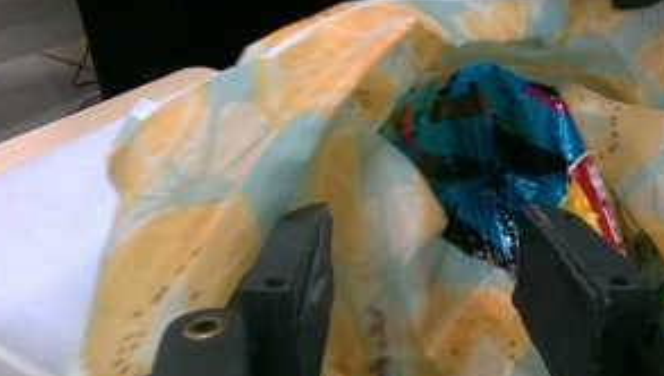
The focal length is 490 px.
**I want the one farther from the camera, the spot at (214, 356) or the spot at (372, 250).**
The spot at (372, 250)

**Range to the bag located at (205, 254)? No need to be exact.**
9cm

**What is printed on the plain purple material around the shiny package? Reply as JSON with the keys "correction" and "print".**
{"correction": "The material is not plain purple; it is yellow, orange and pale green.", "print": "fruit pattern"}

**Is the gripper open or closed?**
The gripper is open.

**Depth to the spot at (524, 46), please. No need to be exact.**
17cm

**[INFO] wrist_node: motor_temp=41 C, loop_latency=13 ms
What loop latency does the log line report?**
13 ms

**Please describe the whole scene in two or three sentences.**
Two dark gripper jaws reach toward a crumpled, fruit-patterned piece of material in yellow, orange and pale green. A shiny blue package with red and yellow parts is nestled in its folds. A pale surface with a light wood-coloured edge is on the left, with a dark area behind it.

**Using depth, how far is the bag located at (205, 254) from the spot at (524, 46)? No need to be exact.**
13cm

